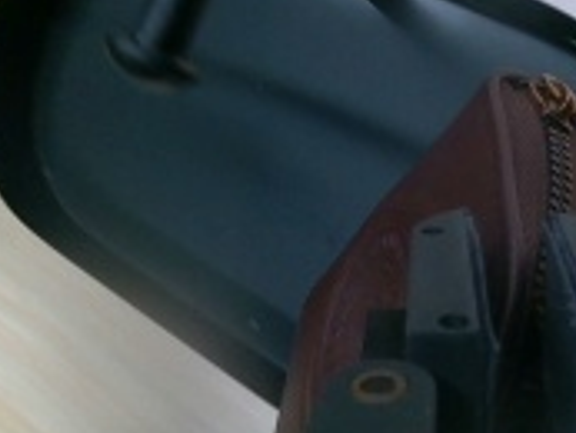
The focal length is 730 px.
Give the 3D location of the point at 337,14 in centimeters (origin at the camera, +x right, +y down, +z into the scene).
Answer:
(2.0, -7.6, 27.5)

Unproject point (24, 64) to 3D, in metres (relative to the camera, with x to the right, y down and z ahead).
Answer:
(-0.111, -0.066, 0.347)

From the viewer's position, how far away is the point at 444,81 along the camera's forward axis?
0.249 m

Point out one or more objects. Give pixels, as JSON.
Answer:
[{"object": "small brown leather pouch", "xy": [474, 214]}]

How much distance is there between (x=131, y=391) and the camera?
1.004 feet

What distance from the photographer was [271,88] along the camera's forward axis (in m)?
0.287

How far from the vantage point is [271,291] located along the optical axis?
0.909 ft

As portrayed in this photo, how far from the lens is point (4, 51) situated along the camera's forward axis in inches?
13.37

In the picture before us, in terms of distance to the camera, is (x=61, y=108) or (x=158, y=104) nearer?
(x=158, y=104)

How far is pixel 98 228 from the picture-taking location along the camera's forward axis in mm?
326

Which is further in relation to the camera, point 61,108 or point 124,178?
point 61,108

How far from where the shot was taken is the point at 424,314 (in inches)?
3.20

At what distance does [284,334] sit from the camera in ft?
0.890

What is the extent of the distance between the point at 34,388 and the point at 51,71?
0.137m

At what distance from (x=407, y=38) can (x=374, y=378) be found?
204 millimetres

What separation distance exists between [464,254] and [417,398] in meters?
0.032

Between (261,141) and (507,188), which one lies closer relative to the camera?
(507,188)

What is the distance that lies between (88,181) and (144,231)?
0.127 feet
